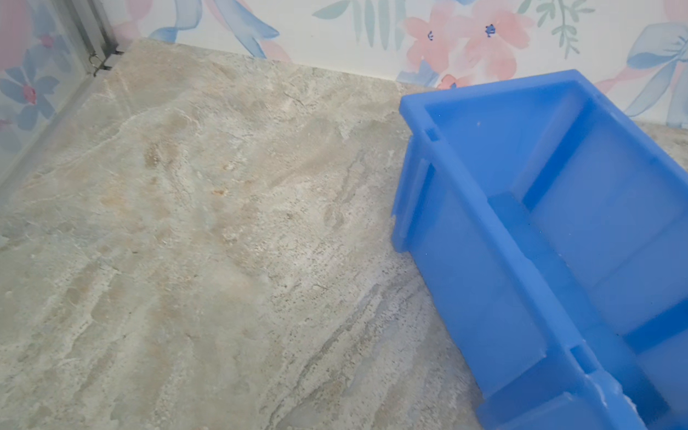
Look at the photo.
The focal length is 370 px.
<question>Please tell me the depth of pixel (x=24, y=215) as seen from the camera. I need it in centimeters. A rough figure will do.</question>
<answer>31 centimeters</answer>
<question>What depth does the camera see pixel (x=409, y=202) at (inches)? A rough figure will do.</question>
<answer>10 inches</answer>
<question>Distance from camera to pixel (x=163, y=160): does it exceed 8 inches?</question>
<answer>Yes</answer>
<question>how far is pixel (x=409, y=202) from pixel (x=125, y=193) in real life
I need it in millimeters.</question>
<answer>238 millimeters</answer>
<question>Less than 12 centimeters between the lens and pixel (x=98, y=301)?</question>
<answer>No</answer>
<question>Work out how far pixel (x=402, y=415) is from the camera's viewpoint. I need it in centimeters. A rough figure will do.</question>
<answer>23 centimeters</answer>
